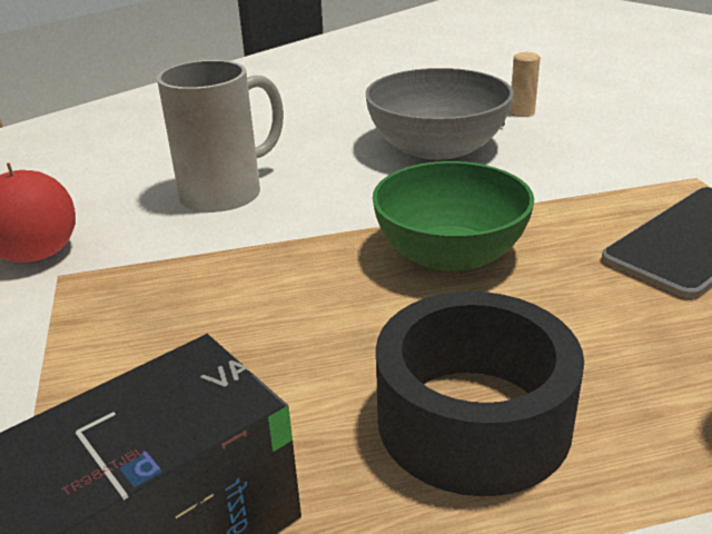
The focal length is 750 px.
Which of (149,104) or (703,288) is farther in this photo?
(149,104)

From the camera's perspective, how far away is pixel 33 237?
522 mm

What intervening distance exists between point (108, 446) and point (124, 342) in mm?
181

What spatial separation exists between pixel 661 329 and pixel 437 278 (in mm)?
145

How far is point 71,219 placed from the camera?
54.5 cm

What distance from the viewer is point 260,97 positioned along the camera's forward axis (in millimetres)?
830

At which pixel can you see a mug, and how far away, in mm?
(215, 132), 573 mm

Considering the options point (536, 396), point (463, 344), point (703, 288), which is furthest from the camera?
point (703, 288)

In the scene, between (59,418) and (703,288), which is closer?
(59,418)

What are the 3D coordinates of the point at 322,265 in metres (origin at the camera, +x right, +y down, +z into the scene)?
(-0.024, -0.001, 0.535)

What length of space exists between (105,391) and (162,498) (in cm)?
6.1

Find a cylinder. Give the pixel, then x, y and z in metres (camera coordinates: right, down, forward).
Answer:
(524,83), at (0.165, -0.179, 0.734)

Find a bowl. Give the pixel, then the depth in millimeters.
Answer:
(453, 210), 567 millimeters

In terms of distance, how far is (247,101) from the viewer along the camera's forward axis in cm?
58.7

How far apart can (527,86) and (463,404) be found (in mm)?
476

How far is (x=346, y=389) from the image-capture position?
0.424 metres

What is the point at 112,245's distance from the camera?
570 millimetres

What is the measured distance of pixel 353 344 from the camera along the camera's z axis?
1.502 ft

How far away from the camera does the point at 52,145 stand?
0.738 metres

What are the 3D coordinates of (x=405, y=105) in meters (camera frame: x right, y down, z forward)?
(0.048, -0.156, 0.726)
